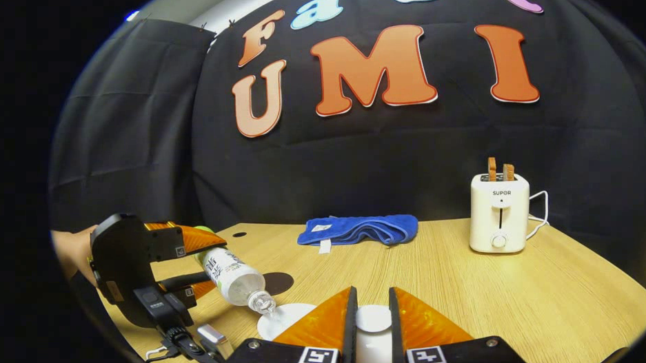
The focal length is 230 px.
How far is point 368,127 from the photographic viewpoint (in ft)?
1.995

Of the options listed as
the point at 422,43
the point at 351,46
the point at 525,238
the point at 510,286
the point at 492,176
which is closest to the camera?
the point at 510,286

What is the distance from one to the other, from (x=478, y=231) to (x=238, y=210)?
0.881m

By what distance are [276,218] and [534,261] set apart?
81.9 cm

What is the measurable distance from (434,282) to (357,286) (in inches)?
5.32

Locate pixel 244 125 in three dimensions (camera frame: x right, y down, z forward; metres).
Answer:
(-0.328, -0.258, 0.832)

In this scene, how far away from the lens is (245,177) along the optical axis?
85.9 cm

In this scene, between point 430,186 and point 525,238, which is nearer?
point 525,238

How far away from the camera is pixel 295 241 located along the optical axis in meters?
0.633

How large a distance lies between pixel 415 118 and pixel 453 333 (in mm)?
578

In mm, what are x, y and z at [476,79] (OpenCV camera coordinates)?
(380, -321, 417)

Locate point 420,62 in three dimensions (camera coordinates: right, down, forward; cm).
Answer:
(24.7, -38.5, 48.3)

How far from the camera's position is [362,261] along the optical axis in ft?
1.450

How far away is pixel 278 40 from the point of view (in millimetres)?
718

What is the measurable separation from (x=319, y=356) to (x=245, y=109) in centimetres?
92.1

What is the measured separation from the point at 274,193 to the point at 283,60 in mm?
570

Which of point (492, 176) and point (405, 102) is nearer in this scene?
point (492, 176)

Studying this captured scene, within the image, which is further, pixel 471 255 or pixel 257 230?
pixel 257 230

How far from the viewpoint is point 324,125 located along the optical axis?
0.674 metres

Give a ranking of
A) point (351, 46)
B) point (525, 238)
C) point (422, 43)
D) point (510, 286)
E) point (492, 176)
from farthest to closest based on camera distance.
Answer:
point (351, 46) → point (422, 43) → point (492, 176) → point (525, 238) → point (510, 286)

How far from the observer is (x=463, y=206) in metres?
0.528

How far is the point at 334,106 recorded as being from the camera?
0.646m

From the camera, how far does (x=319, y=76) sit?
65.5 cm
